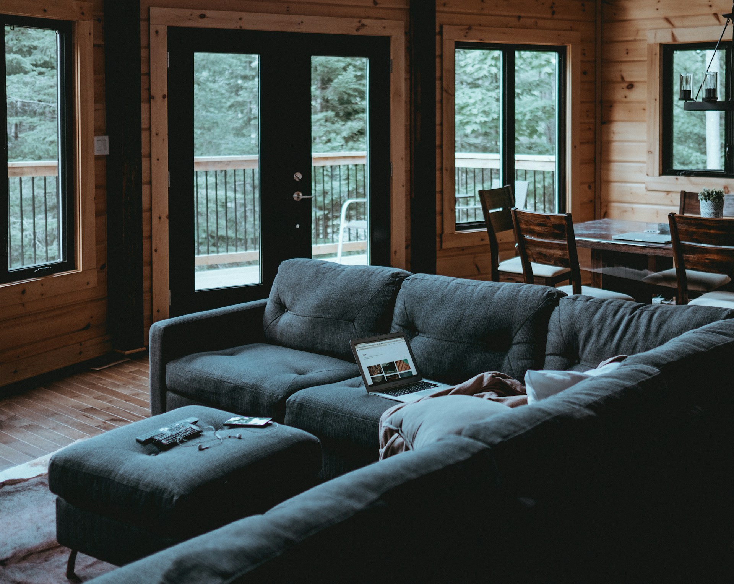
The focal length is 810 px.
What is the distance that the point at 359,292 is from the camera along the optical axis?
12.1ft

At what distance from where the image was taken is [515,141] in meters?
7.07

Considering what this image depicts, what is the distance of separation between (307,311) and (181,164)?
2.10 metres

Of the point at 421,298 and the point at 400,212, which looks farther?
the point at 400,212

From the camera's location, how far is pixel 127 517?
2398 mm

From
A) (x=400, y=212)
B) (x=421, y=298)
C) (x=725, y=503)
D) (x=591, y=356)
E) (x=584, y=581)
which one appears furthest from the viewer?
(x=400, y=212)

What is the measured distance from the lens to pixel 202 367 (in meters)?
3.54

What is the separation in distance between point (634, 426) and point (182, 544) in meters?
1.08

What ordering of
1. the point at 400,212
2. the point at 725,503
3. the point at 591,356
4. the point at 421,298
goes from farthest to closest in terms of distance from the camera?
the point at 400,212
the point at 421,298
the point at 591,356
the point at 725,503

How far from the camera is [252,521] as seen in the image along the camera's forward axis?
4.34 ft

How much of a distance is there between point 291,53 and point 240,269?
1584 millimetres

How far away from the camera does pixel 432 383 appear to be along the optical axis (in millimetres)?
3289

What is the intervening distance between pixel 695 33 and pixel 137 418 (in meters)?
5.40

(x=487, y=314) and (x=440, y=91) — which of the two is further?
(x=440, y=91)

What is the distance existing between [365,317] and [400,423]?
1396 millimetres

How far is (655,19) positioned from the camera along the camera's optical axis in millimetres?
6891

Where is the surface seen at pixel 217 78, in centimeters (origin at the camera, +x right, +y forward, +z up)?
(-102, 552, 146)

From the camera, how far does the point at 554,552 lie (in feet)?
5.40

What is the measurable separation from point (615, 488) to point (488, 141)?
17.8 feet

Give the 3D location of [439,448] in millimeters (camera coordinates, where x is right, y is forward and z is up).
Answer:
(141, 1574, -305)

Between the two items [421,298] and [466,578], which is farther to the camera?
[421,298]

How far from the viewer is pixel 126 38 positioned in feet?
16.7

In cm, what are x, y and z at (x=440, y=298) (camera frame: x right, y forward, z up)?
(31, 342, -3)
